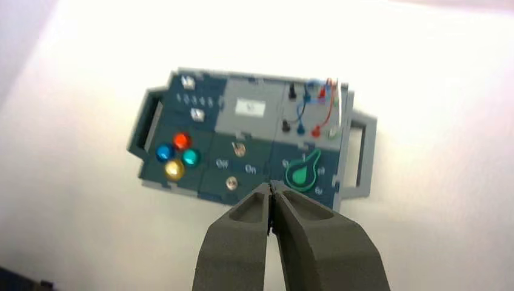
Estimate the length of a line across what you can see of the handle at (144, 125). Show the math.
Physical span ≈ 12.2 cm
Opposite edges: (136, 156), (154, 90)
Span in the image = √((154 - 136)² + (156 - 90)²) = 68 px
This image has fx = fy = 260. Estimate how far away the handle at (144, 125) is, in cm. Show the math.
Depth = focal length · physical span / span in the image = 260 · 12.2 / 68 = 46.6 cm
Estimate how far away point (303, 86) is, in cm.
41.9
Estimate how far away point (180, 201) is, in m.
0.487
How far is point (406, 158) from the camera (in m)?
0.443
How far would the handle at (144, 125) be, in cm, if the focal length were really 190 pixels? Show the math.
Depth = focal length · physical span / span in the image = 190 · 12.2 / 68 = 34.1 cm
